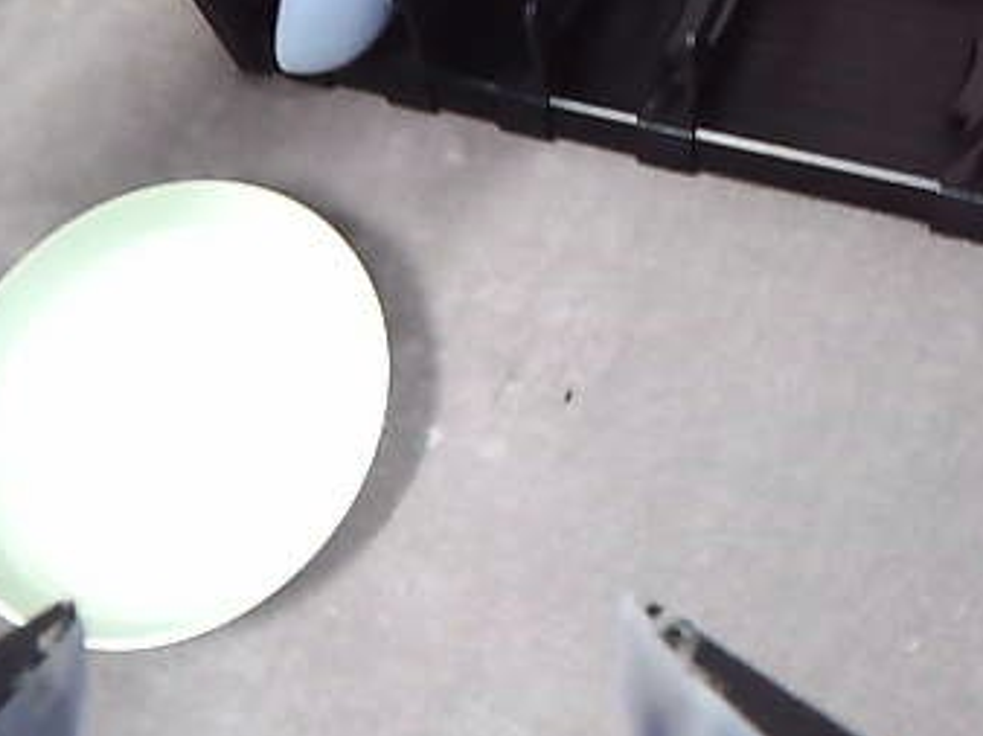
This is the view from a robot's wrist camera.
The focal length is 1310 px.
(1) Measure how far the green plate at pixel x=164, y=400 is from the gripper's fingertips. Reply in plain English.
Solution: Roughly 17.1 in.
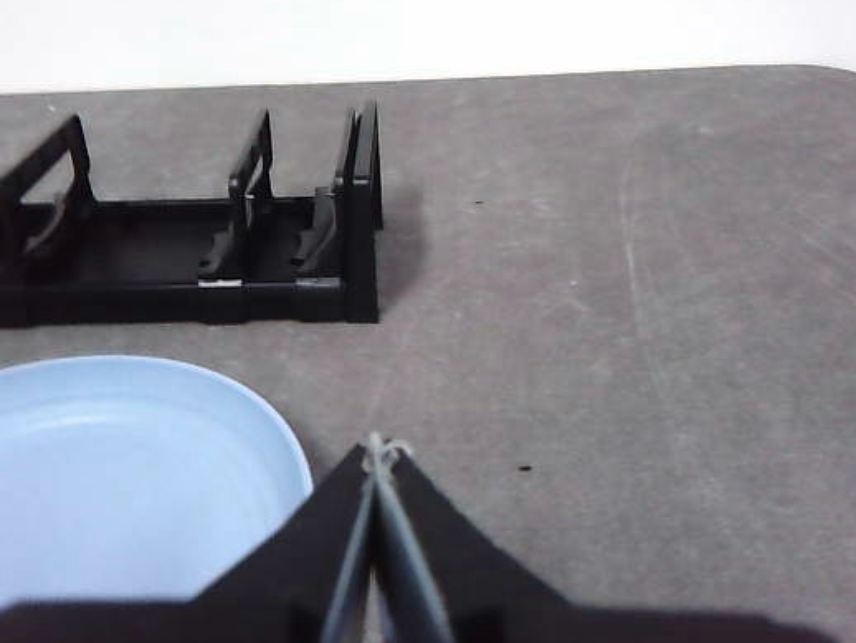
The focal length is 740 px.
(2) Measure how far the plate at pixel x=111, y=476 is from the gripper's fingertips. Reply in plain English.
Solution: Roughly 8.2 in.
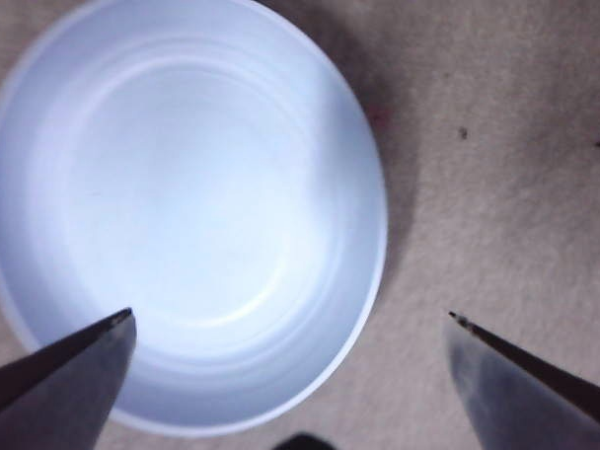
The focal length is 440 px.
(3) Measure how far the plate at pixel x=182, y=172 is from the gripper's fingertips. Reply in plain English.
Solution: Roughly 5.2 in.
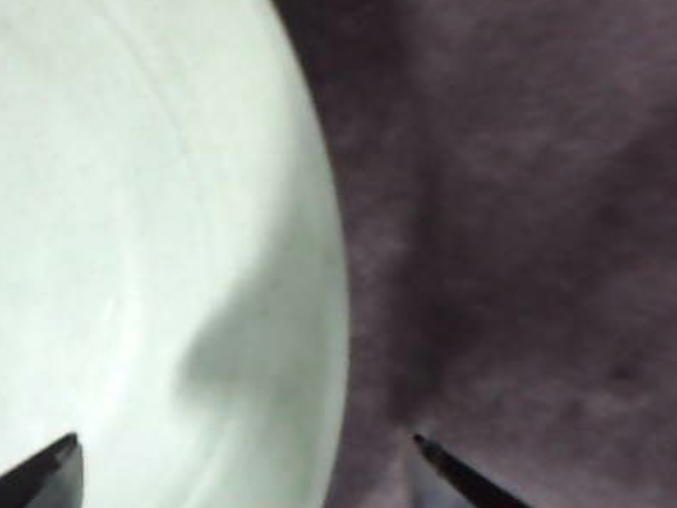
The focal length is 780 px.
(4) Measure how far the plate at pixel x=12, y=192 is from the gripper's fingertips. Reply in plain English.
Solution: Roughly 3.0 in.
